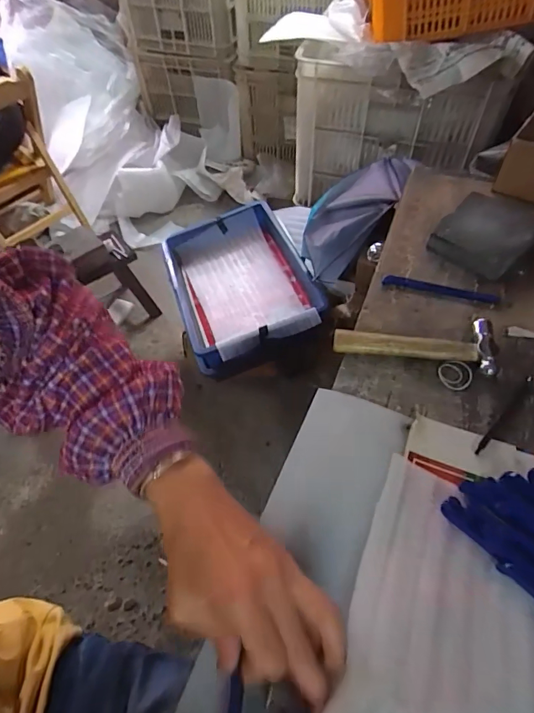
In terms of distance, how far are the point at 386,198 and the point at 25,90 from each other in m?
0.995

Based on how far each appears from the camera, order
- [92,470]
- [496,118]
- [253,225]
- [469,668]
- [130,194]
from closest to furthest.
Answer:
[469,668]
[92,470]
[496,118]
[253,225]
[130,194]

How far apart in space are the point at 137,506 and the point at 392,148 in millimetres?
989

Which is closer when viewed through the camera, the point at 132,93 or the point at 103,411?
the point at 103,411

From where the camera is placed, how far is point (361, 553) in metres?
0.311

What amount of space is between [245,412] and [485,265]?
0.715 metres

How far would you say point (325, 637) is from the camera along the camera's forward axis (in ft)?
0.844

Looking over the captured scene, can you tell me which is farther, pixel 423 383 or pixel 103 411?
pixel 423 383

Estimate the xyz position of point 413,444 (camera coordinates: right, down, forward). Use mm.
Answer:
(126, 75, 364)

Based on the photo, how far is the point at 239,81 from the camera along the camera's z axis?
155.4 cm

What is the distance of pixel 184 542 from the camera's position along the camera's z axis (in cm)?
26.6

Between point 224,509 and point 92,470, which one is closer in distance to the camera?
point 224,509

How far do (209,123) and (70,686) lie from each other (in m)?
1.797

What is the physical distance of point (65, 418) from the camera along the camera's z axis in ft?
1.064

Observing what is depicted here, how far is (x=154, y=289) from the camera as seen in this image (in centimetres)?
143.2

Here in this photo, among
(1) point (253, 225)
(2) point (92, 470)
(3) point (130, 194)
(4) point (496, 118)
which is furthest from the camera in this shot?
(3) point (130, 194)

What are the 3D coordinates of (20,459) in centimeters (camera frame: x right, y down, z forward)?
(-59.9, 24.9, 103.1)

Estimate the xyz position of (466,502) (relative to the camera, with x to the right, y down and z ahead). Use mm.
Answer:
(156, 114, 333)

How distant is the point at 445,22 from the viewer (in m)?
0.838

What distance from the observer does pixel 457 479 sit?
1.132 ft

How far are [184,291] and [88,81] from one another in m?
1.272

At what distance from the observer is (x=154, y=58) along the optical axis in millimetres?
1631

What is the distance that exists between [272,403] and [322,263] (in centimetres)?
39.4
